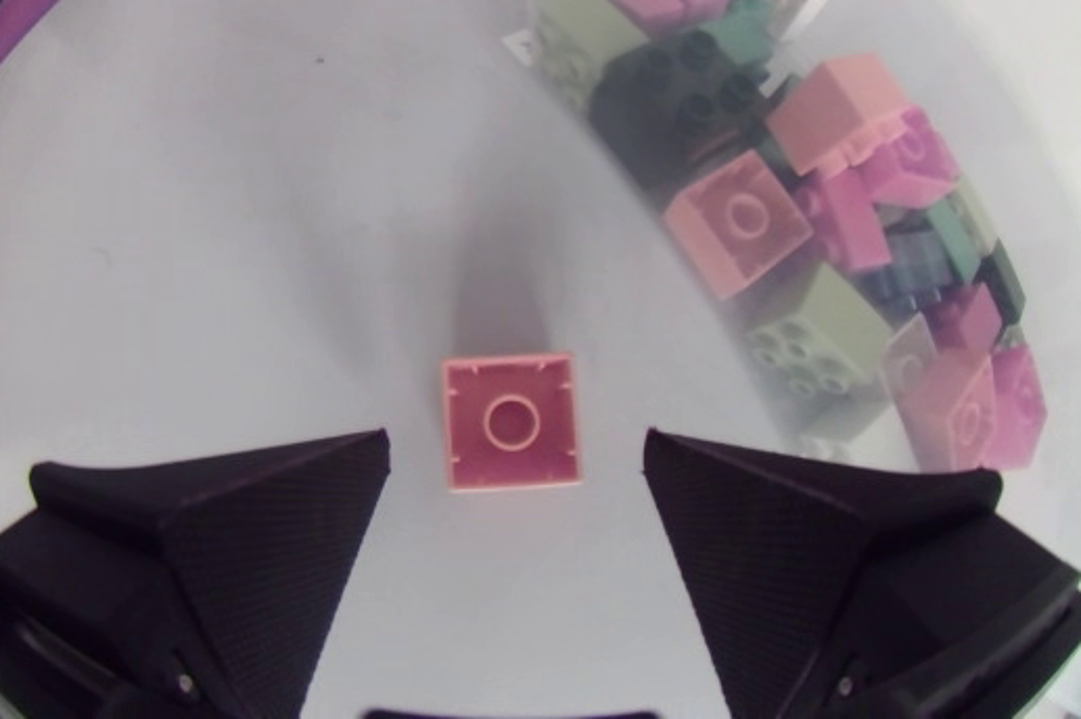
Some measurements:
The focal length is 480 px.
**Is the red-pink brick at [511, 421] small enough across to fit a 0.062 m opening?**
yes

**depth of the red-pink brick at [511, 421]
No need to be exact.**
approximately 11 cm

